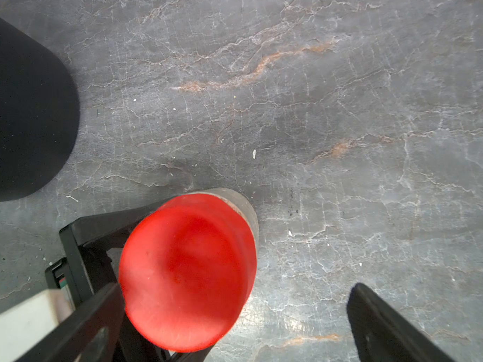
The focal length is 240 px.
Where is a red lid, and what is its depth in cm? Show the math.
Pixel: (188, 266)
Edge pixels: (128, 237), (244, 303)
Size in pixels = √((244 − 128)² + (303 − 237)²) = 133 px
Physical size ≈ 6.3 cm
Distance = focal length × physical size ÷ size in pixels = 240 × 6.3 ÷ 133 = 11.4 cm
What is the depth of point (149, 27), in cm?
26.6
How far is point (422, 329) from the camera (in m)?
0.216
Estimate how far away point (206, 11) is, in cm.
26.0
